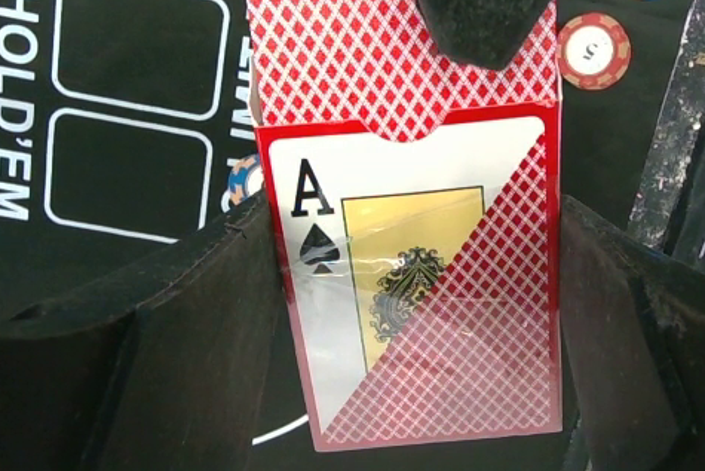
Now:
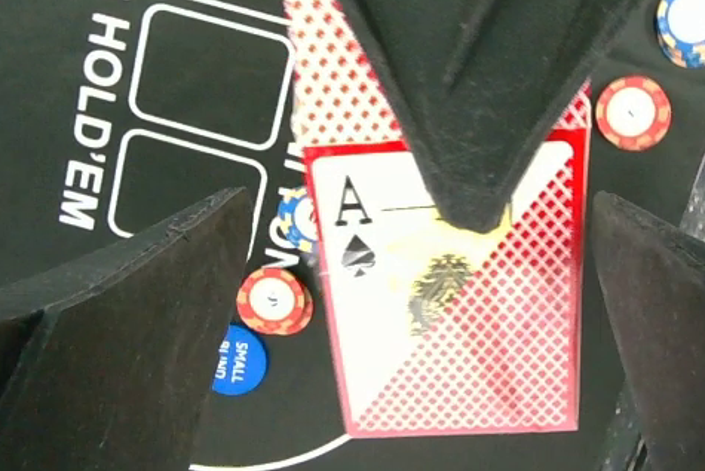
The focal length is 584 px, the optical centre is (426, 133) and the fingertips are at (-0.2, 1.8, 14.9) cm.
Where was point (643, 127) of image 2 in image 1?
[603, 64]
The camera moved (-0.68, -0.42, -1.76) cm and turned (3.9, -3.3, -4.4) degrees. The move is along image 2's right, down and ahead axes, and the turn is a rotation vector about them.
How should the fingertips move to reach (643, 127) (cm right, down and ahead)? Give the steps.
In image 1: (603, 64)
Lens distortion: small
With the camera's turn undone = (603, 64) rotated by (-3.9, 3.3, 4.4) degrees = (643, 118)
Shift in y = 118 - 127 = -9 px, too small to triangulate
Depth ≈ 33.6 cm
Right of the camera = (x - centre x) × depth / focal length = (643 - 426) × 33.6 / 584 = 12.5 cm
Down from the camera = (y - centre y) × depth / focal length = (127 - 133) × 33.6 / 584 = -0.3 cm
From the fingertips = (right, down, depth) - fingertips = (12.5, -0.3, 33.6) - (-0.2, 1.8, 14.9) = (12.7, -2.1, 18.7) cm
If I closed now, would that point be between the fingertips? no
